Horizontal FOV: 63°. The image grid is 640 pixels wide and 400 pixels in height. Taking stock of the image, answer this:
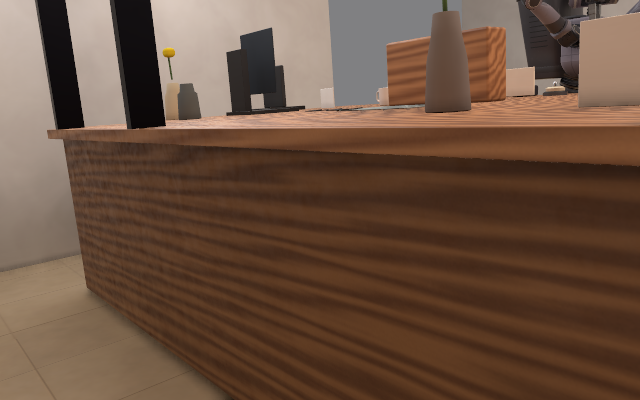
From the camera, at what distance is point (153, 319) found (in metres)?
2.03

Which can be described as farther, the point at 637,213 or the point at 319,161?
the point at 319,161

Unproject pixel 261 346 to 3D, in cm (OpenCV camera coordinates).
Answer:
(-15.8, 39.6, 140.6)

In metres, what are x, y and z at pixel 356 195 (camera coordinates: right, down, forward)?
(0.071, -0.009, 1.012)

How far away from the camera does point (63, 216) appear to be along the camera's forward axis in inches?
133.63

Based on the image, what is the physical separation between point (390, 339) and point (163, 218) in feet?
3.41

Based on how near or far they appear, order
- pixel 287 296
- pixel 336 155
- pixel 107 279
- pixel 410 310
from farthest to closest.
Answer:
pixel 107 279 → pixel 287 296 → pixel 336 155 → pixel 410 310

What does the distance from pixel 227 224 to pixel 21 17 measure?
2572 millimetres

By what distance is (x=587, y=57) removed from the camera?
3.415 ft

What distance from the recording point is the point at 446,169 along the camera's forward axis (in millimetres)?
838

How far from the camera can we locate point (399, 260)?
0.95 m

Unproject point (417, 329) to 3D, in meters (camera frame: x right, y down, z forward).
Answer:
(0.178, 0.236, 0.949)

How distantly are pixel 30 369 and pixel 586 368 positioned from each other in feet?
6.29

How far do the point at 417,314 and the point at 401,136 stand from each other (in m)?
0.33

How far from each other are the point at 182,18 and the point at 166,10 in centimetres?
12.6

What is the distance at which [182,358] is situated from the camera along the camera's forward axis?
1865mm

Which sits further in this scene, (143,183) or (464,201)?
(143,183)

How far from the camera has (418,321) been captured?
944 millimetres

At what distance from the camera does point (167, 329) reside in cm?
193.0

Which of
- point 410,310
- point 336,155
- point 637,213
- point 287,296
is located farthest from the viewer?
point 287,296

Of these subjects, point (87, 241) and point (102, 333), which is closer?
point (102, 333)

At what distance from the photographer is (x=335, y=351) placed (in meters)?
1.15

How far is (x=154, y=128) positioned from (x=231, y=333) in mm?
677
